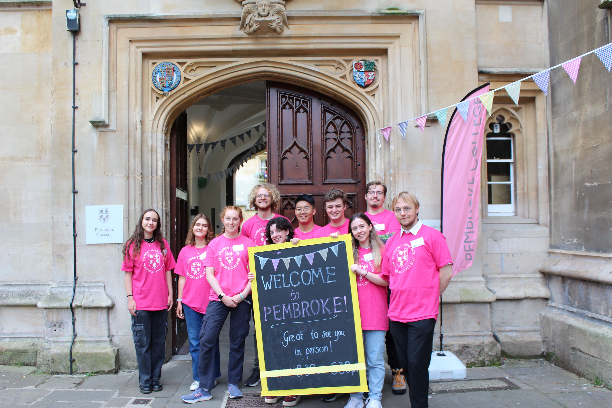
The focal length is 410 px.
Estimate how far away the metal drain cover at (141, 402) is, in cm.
386.1
